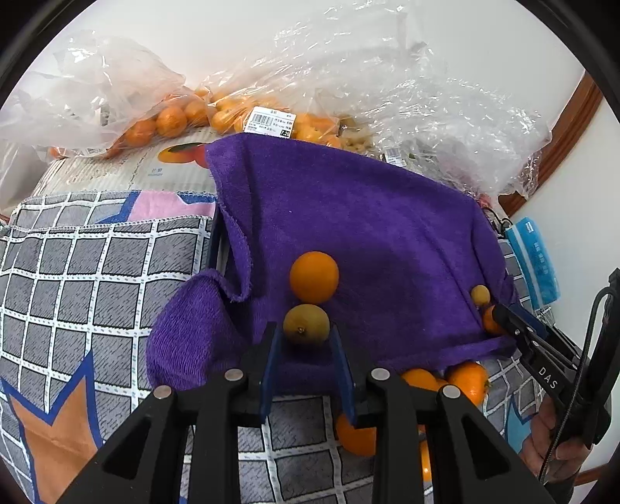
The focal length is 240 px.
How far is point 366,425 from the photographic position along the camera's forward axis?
0.211ft

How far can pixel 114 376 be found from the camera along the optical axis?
0.335 ft

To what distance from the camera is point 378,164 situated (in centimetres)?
23.2

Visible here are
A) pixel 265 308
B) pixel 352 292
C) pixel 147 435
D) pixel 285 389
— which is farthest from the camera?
pixel 352 292

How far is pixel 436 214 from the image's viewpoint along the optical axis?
0.272 meters

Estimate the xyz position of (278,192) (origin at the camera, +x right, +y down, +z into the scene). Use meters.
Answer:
(-0.025, -0.070, 0.208)

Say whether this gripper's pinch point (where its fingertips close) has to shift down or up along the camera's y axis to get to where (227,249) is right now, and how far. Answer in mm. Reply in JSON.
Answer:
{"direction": "up", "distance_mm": 48}

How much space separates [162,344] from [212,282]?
43mm

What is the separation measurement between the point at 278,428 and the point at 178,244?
0.468ft

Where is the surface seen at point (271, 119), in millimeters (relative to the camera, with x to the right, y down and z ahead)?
(-39, -168, 228)

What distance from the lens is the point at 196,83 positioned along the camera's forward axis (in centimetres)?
23.0

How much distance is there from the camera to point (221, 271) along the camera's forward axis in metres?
0.144

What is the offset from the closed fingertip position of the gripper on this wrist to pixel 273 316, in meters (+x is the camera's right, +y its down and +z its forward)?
(-0.021, -0.004, 0.022)

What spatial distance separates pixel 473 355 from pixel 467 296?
0.290 feet

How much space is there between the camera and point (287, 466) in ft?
0.355

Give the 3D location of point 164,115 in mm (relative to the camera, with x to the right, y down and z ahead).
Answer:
(-165, -179, 197)

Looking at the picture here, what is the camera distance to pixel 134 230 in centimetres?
15.5

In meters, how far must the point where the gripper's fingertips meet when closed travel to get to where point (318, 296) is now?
0.027

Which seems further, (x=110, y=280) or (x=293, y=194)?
(x=293, y=194)

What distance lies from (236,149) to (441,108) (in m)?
0.249

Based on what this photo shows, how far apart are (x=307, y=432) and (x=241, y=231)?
13.7cm

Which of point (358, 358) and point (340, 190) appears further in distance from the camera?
point (340, 190)

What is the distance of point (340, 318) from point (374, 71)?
29.4 cm

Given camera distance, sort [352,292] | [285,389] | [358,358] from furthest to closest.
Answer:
[352,292] > [285,389] > [358,358]

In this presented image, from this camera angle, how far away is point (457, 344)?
18.5 centimetres

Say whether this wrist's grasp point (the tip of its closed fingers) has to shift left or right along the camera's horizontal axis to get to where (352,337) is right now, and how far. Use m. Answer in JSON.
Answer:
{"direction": "right", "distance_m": 0.033}

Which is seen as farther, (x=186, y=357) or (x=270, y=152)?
(x=270, y=152)
